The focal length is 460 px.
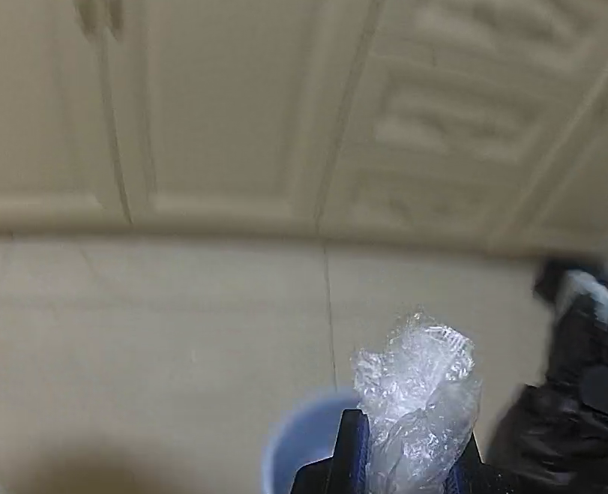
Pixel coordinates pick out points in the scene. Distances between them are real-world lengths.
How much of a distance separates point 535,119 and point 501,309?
1.710 ft

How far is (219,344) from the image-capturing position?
884 millimetres

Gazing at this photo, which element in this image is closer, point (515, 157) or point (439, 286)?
point (515, 157)

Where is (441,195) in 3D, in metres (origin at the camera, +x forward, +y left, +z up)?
(0.762, -0.228, 0.089)

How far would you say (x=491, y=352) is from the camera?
92.6 cm

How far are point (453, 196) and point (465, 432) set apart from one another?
705 mm

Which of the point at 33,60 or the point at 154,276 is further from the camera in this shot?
the point at 154,276

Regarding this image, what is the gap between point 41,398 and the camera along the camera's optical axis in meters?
0.77

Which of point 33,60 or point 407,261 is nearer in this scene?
point 33,60

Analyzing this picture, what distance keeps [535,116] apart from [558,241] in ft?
1.13

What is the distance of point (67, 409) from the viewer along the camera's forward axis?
0.77 meters

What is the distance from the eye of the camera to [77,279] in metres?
0.93

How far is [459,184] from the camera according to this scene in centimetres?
73.7

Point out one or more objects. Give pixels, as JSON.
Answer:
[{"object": "light blue bin", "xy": [298, 443]}]

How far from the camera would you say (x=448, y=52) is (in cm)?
54.3

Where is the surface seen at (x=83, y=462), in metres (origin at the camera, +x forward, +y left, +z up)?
(0.716, 0.415, -0.363)

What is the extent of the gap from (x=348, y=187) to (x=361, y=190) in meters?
0.02

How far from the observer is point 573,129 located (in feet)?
2.01
